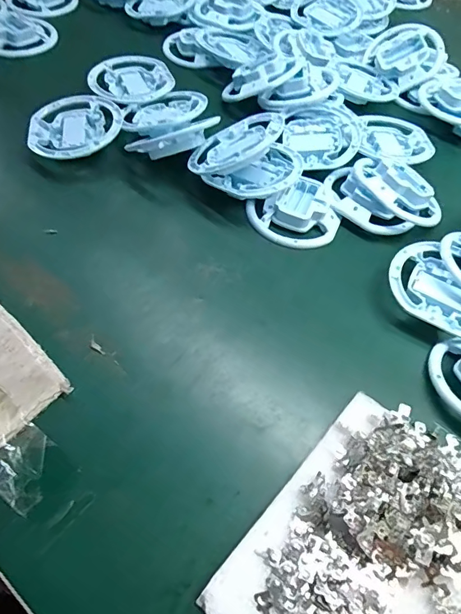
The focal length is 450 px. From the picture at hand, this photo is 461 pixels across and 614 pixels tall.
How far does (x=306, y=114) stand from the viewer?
1.789 ft

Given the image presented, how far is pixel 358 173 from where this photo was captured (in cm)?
46.9

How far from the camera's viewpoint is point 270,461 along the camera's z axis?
0.32 m

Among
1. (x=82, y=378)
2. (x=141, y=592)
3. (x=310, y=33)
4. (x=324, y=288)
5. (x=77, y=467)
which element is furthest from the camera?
(x=310, y=33)

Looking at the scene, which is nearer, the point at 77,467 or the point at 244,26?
the point at 77,467

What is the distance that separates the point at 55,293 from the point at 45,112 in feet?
0.82

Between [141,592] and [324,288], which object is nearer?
[141,592]

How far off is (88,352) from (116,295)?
61mm

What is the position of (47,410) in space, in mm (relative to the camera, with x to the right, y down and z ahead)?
(-136, 78, 338)

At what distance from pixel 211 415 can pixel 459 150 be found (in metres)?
0.48

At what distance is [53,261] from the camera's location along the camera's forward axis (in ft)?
1.41

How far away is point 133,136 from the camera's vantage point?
0.52 m

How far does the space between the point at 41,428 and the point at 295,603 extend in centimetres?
20.6

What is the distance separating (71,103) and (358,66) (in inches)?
15.69

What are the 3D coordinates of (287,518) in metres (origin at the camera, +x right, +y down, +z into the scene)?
(0.038, 0.140, 0.298)

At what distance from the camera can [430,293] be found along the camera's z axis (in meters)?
0.41

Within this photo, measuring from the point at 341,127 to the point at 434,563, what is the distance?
445 millimetres

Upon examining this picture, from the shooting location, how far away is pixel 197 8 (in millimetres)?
685

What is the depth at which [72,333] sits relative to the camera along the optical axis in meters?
0.38

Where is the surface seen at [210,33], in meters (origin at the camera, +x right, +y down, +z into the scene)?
(-0.029, -0.391, 0.645)

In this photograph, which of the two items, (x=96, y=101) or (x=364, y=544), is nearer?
(x=364, y=544)

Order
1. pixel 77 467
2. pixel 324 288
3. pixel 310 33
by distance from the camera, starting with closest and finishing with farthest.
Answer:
1. pixel 77 467
2. pixel 324 288
3. pixel 310 33

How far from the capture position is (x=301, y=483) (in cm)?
31.1
